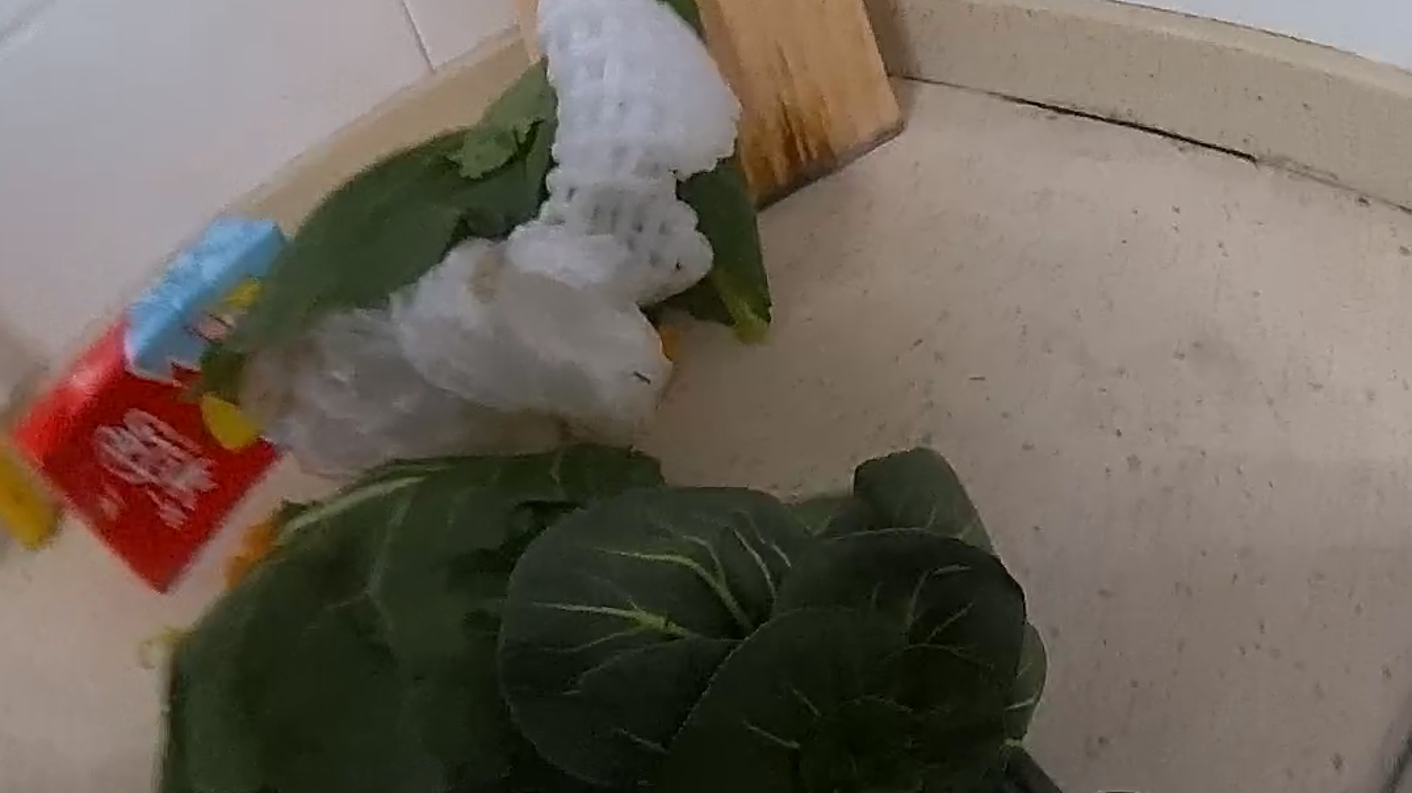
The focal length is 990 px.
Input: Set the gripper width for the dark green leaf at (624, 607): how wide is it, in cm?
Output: 3.8cm
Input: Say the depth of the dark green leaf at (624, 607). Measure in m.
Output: 0.112m
